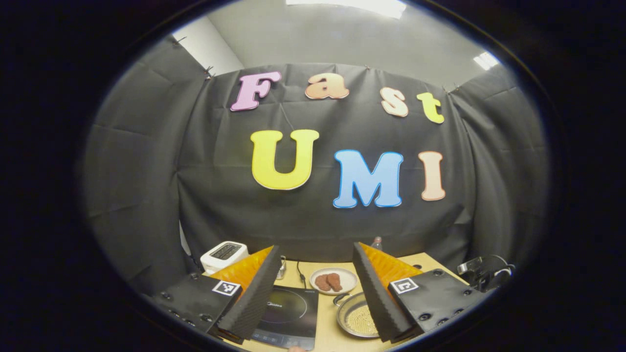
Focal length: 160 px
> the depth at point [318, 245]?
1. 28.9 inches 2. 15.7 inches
1.
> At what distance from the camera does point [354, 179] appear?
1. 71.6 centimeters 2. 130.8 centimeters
1.
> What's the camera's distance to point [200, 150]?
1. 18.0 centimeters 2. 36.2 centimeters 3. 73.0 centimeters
3.
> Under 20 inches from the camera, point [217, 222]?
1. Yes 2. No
2.
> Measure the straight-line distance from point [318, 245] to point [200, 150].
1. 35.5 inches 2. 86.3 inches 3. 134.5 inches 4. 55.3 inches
1.
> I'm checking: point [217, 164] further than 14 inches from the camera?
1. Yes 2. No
1.
